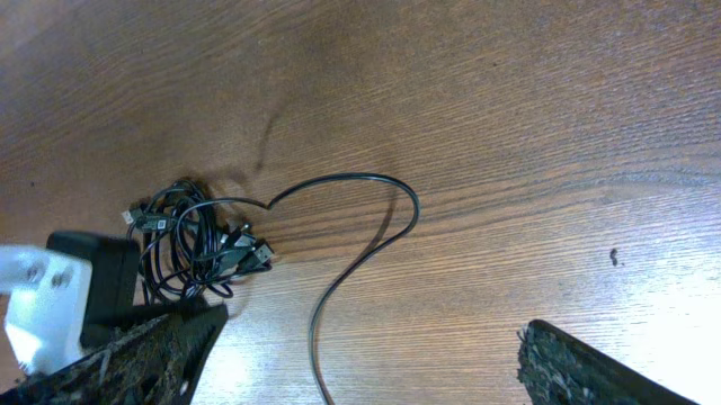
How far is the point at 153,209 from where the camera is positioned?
33.8 centimetres

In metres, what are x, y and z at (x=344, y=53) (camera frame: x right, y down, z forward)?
(-0.009, -0.103, 0.254)

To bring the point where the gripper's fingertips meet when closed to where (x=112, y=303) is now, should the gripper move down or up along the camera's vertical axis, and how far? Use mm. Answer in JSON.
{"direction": "down", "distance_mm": 19}

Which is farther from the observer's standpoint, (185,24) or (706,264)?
(185,24)

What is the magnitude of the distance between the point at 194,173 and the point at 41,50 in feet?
0.72

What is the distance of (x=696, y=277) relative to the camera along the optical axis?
8.07 inches

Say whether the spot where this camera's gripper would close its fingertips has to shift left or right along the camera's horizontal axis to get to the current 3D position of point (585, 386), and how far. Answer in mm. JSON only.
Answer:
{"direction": "right", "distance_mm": 44}

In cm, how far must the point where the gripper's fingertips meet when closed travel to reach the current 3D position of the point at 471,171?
17.0

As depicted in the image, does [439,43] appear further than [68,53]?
No

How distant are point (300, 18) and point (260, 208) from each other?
148mm

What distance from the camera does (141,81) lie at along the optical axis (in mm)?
323

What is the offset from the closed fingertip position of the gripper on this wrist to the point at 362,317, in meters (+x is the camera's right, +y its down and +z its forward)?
(0.004, 0.056, 0.191)

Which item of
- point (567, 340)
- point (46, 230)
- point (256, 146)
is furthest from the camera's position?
point (46, 230)

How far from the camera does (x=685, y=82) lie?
0.19 m

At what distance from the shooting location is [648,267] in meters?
0.21

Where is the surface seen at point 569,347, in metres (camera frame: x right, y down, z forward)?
(0.044, 0.031, 0.076)

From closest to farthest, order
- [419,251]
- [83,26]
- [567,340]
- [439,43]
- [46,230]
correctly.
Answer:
1. [567,340]
2. [439,43]
3. [419,251]
4. [83,26]
5. [46,230]

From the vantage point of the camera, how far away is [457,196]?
24.4 cm

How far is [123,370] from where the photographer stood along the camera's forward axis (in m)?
0.07

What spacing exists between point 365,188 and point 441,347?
0.422 ft

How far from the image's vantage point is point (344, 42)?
253mm

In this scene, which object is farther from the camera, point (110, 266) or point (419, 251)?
point (419, 251)

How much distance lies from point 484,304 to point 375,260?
0.08 metres

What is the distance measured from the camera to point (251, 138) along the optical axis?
0.29 meters

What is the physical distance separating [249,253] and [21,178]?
315 mm

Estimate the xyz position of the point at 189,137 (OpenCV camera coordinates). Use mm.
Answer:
(-145, -55, 315)
